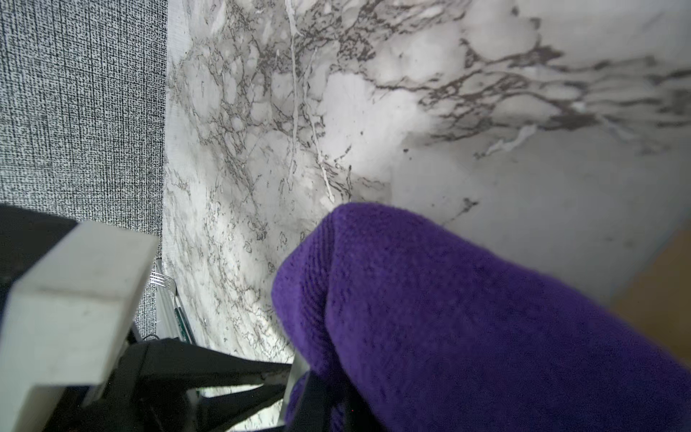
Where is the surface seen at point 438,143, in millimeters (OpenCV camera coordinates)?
(36, -23, 87)

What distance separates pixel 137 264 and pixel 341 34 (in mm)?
122

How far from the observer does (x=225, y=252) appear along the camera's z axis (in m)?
0.24

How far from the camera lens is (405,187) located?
97 mm

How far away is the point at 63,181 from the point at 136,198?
97mm

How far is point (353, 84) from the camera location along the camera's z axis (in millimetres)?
113

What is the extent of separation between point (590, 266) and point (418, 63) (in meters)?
0.08

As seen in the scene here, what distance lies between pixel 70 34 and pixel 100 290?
49.2 centimetres

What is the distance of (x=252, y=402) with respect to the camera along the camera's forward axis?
0.13m

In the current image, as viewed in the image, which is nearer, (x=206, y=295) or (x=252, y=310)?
(x=252, y=310)

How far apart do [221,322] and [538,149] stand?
0.30 m

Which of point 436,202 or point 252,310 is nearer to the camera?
point 436,202

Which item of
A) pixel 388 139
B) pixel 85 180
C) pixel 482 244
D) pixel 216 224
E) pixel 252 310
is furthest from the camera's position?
pixel 85 180

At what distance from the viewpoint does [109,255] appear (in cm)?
6.9

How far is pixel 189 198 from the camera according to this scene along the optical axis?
13.01 inches

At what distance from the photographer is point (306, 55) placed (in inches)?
5.41

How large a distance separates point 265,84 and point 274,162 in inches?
2.10

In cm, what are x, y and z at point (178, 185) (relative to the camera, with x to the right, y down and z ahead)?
(-24.2, -3.6, 36.8)

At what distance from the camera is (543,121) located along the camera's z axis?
0.07 meters

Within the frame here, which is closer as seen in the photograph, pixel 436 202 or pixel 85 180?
pixel 436 202

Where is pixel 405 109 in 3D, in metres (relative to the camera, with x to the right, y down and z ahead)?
(0.027, -0.037, 0.095)

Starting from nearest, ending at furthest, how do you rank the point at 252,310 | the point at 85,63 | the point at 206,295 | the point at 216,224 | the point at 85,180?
1. the point at 252,310
2. the point at 216,224
3. the point at 206,295
4. the point at 85,63
5. the point at 85,180

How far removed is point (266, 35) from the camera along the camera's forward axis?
0.17 metres
